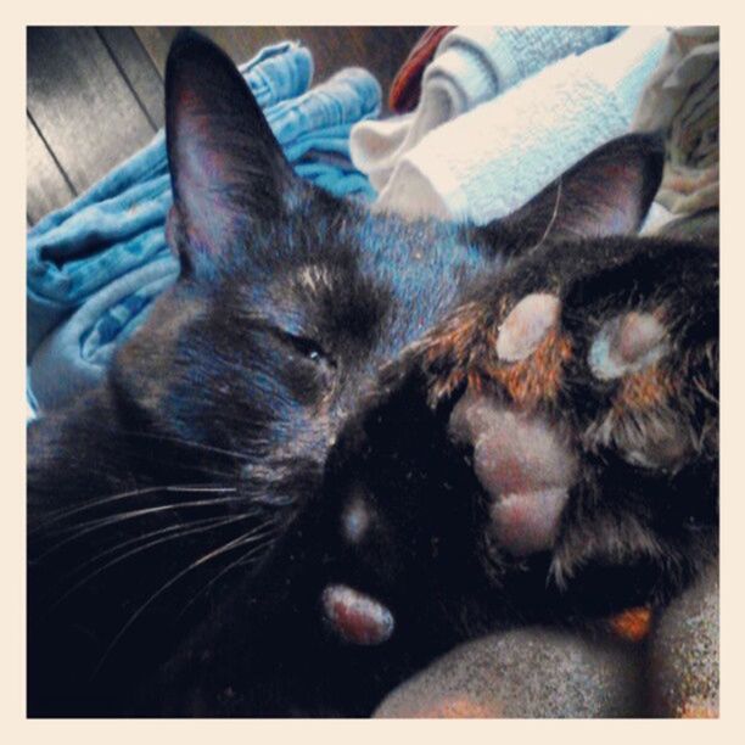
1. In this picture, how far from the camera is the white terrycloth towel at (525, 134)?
Maybe 74.5 cm.
